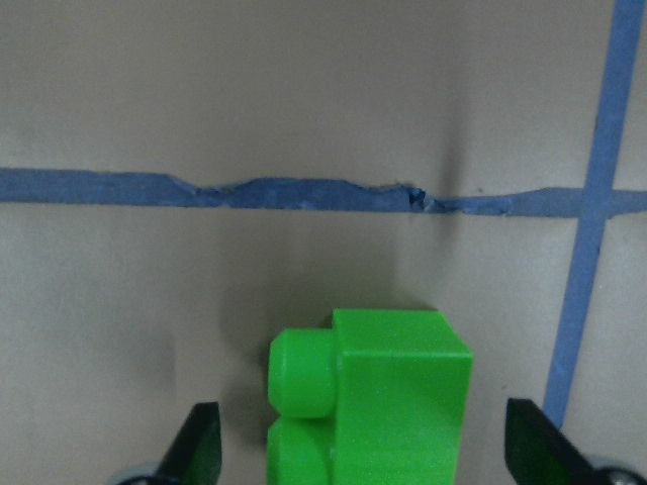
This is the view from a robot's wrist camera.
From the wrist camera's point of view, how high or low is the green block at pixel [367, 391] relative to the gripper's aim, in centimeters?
I'd say 1.9 cm up.
